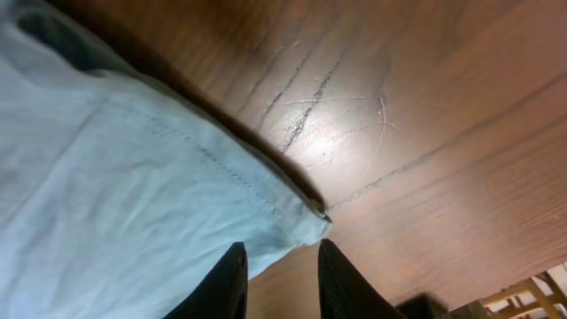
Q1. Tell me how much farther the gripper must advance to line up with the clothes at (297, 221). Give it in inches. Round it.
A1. 2

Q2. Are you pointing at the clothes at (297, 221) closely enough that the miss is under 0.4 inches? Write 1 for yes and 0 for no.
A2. 0

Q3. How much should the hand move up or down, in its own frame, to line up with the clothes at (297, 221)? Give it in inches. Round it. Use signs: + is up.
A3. -1

